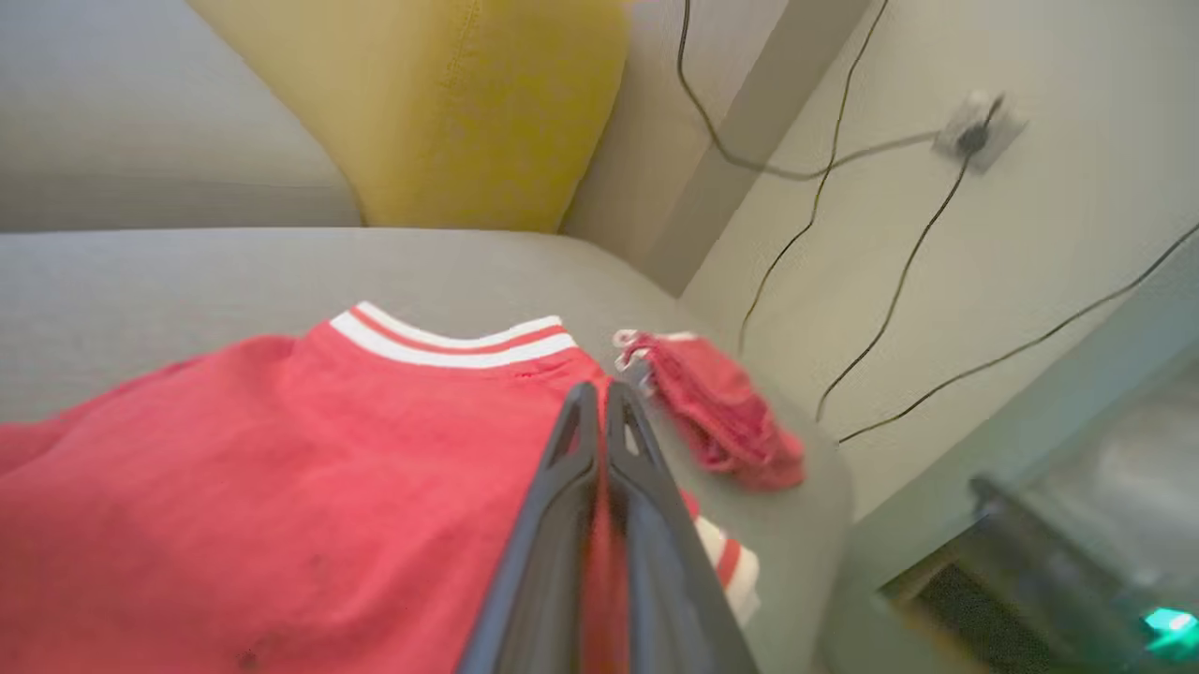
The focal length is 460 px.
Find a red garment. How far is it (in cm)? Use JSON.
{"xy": [743, 446], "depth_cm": 30.6}
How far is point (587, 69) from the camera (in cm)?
60.3
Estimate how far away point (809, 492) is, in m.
0.397
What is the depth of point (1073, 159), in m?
0.597
